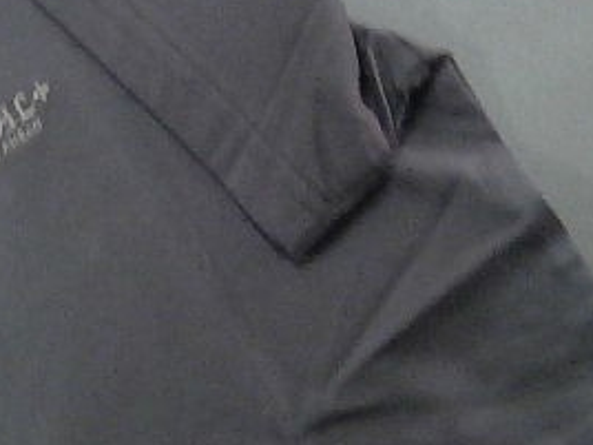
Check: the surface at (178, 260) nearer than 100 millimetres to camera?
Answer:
no
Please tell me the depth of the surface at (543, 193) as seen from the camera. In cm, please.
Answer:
31.6 centimetres
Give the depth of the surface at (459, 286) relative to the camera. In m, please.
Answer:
0.319 metres
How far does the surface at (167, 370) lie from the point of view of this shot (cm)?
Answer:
33.9 centimetres
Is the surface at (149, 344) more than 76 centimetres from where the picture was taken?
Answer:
no
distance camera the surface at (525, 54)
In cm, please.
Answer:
32.2 centimetres
